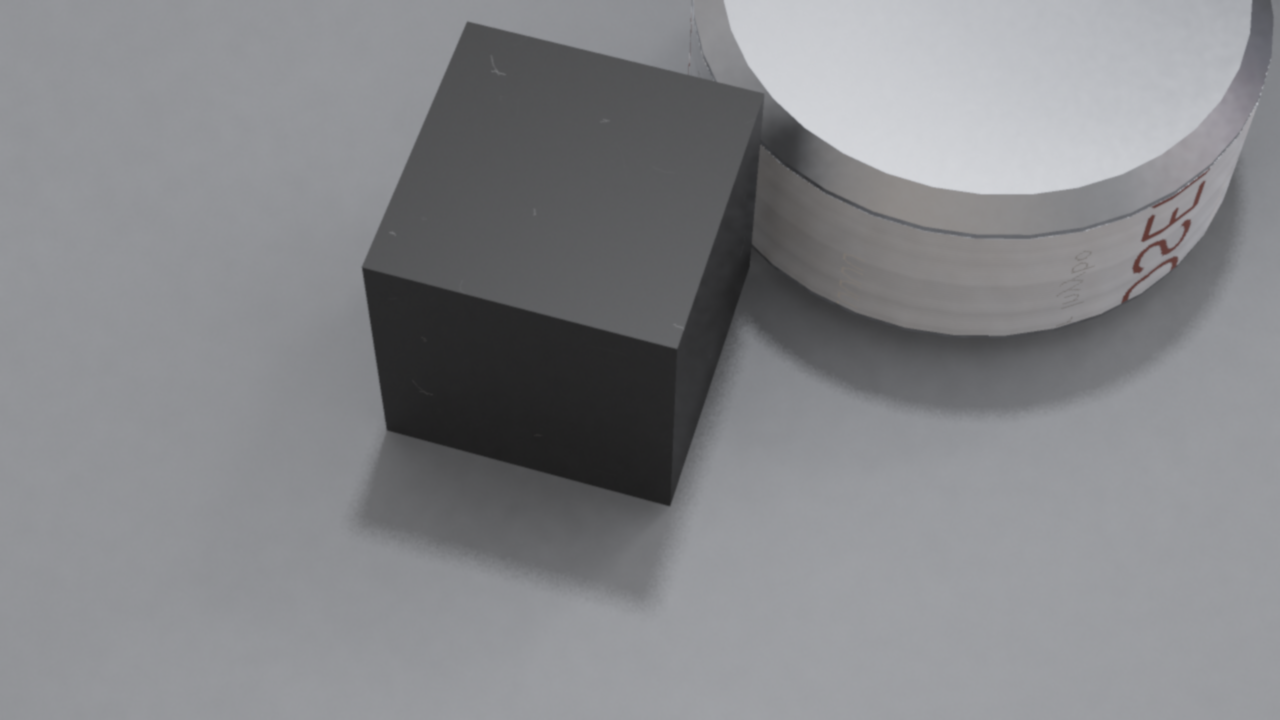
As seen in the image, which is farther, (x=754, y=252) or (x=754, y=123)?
(x=754, y=252)

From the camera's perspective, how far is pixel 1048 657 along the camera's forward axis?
1.138 feet

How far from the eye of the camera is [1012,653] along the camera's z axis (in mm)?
347

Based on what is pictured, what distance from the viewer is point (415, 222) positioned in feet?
1.088

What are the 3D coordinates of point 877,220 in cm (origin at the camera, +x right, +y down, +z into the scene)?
(3.3, -1.9, 34.9)

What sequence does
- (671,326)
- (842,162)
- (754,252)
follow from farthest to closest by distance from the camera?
(754,252)
(842,162)
(671,326)

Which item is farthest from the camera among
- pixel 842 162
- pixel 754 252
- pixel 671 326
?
pixel 754 252

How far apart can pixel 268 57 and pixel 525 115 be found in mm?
75

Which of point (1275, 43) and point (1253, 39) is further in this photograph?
point (1275, 43)

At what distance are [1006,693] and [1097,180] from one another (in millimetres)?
72

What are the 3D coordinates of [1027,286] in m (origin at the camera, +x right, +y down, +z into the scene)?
(0.055, -0.010, 0.357)

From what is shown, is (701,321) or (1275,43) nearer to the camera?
(701,321)

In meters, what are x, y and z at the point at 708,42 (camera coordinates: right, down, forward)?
(0.010, -0.046, 0.362)

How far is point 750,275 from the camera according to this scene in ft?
1.244

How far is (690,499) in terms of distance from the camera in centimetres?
35.9

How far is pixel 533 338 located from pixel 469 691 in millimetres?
51

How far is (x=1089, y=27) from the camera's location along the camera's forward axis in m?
0.360

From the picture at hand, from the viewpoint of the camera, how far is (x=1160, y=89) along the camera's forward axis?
35.4 centimetres

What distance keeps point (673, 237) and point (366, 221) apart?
70 millimetres

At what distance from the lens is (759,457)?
0.363 metres

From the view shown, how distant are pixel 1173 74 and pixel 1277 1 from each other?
0.062 meters

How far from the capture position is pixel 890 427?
0.366 metres
